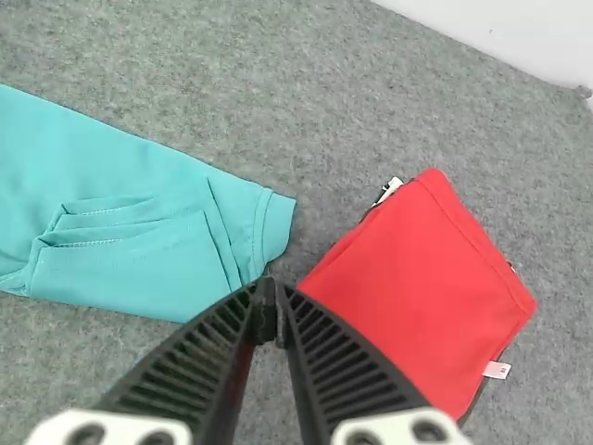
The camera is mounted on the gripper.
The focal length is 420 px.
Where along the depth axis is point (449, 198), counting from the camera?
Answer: 13.7 inches
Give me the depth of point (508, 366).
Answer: 12.1 inches
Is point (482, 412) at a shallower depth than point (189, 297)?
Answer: no
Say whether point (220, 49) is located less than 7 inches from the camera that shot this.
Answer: no
